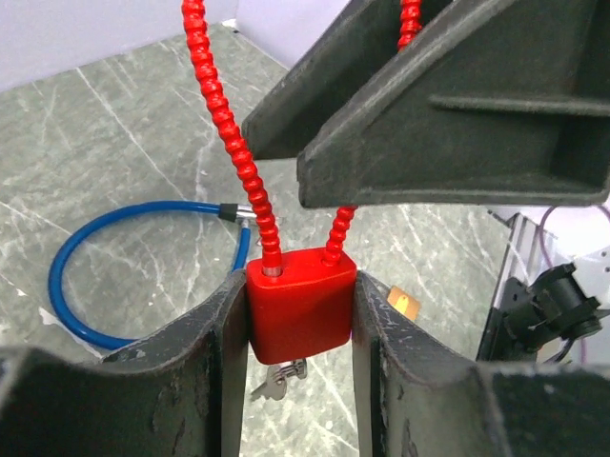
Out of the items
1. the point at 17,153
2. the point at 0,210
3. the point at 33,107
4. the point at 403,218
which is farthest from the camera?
the point at 403,218

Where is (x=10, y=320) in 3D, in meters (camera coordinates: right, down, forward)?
(-0.272, 0.085, 0.388)

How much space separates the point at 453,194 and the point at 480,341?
0.540 meters

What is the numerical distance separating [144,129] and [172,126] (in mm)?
42

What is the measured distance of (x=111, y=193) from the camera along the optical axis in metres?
0.507

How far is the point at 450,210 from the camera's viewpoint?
72.5 centimetres

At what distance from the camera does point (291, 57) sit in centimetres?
86.6

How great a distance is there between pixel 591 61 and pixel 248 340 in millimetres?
122

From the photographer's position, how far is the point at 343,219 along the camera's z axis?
0.407 ft

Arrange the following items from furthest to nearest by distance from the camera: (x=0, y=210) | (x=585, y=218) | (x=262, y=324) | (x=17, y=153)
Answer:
(x=585, y=218) > (x=17, y=153) > (x=0, y=210) > (x=262, y=324)

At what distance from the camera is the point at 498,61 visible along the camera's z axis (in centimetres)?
9.2

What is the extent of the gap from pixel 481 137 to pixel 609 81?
0.034 meters

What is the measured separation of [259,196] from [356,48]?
0.058 metres

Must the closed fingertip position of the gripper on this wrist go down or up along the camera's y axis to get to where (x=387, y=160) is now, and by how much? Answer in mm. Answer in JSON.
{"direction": "up", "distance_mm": 34}

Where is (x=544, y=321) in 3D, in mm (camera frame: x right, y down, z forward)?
(320, 124, 531)

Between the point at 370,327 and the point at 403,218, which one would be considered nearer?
the point at 370,327

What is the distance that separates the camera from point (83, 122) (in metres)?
0.560

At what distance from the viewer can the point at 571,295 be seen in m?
0.487

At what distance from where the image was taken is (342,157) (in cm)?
8.7

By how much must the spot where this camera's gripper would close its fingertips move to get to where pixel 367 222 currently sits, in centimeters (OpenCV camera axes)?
(9.7, -2.8, 48.3)

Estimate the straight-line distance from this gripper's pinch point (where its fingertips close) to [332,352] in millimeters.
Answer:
355

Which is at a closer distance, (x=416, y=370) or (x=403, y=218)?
(x=416, y=370)

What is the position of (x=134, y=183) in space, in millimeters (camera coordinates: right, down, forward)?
(-214, -57, 528)

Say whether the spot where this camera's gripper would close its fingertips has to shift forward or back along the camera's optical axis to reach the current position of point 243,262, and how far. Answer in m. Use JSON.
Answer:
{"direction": "forward", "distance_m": 0.349}

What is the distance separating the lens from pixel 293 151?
0.438 feet

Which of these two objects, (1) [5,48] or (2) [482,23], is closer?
(2) [482,23]

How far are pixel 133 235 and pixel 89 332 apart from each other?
127 millimetres
